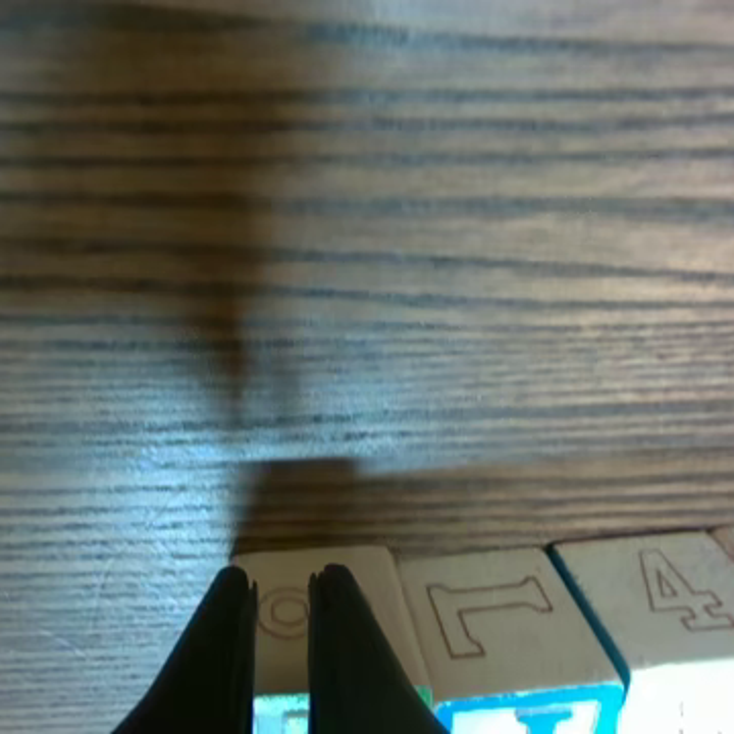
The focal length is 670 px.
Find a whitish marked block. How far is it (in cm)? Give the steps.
Location: (522, 671)
Edges: (424, 654), (595, 638)
Size in the image = sqrt((595 - 424)**2 + (654 - 638)**2) = 172 px
Physical size ~ 2.8 cm
Distance from the camera = focal length * physical size / size in the image = 670 * 2.8 / 172 = 10.9 cm
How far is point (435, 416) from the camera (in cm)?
11.1
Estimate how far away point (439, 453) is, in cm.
11.5
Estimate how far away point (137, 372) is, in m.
0.104
